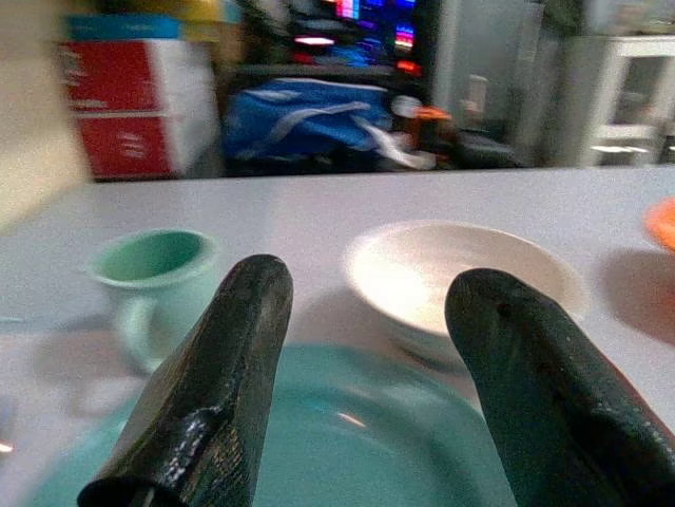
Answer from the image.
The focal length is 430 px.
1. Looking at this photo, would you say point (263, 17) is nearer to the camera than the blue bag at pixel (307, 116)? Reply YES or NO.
NO
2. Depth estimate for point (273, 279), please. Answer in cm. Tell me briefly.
Point (273, 279) sits 8.8 centimetres from the camera.
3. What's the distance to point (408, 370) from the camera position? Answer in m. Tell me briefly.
Point (408, 370) is at a depth of 0.246 metres.
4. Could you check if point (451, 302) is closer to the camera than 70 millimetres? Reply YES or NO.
NO
